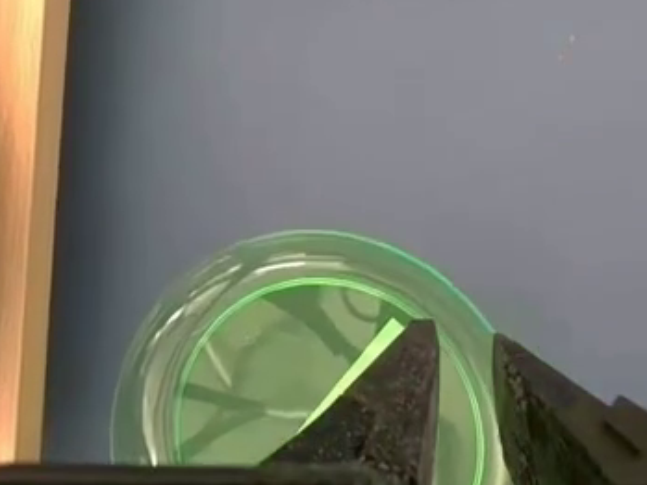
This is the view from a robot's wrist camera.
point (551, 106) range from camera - 8.1 in.
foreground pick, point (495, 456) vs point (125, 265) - Point (495, 456).
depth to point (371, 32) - 8.9 in.
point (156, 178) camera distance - 9.7 in.
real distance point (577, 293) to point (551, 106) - 2.7 in.
